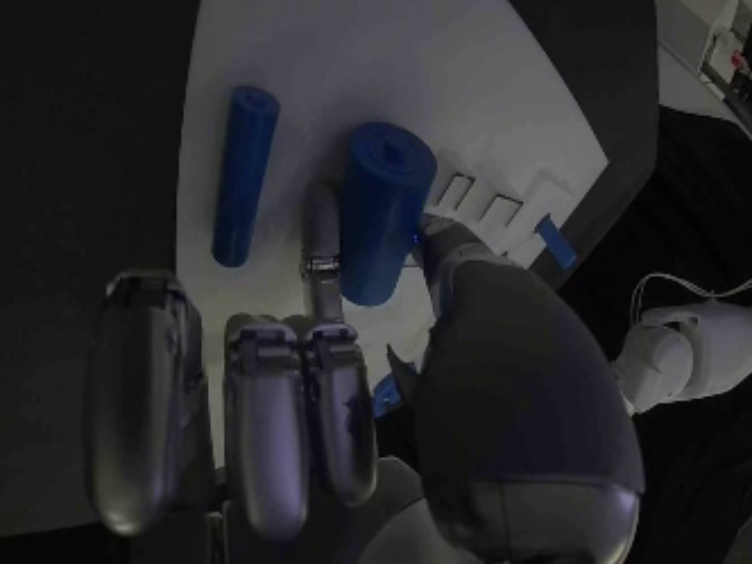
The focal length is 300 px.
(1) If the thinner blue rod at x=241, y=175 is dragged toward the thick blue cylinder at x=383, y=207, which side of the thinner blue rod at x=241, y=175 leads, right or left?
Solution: Right
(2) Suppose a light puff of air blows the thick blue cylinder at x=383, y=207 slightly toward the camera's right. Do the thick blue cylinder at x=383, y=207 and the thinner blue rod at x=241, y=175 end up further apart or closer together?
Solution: Further apart
